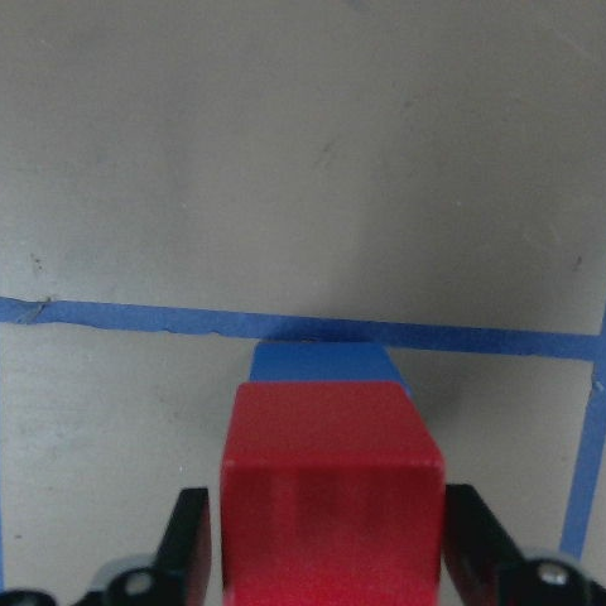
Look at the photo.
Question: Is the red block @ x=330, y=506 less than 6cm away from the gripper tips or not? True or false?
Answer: True.

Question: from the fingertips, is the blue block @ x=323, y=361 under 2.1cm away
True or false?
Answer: False.

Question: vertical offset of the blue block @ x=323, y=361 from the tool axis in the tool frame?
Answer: Up: 3.4cm.

